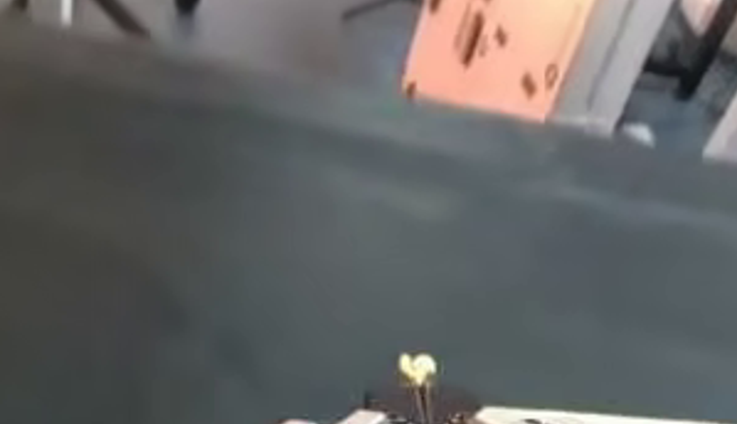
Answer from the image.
nearest pick (pixel (632, 159), pixel (50, 126)) ... pixel (50, 126)
lens-to-pixel (82, 13) distance ... 76 in
depth of pixel (481, 245) ... 14 in
